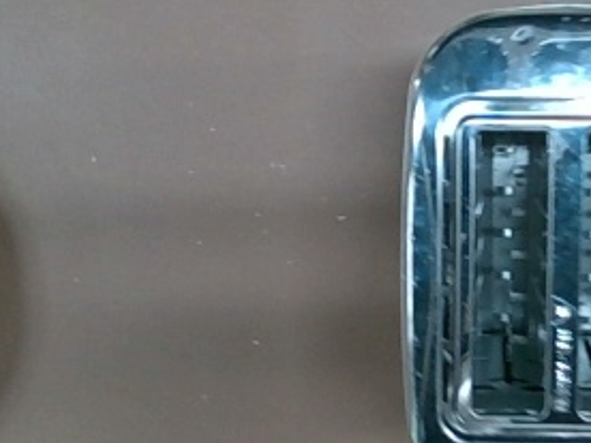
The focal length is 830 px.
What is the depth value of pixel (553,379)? 15.4 inches
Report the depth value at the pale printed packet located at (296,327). Not in view
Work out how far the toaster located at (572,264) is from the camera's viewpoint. 14.9 inches
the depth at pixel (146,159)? 24.1 inches
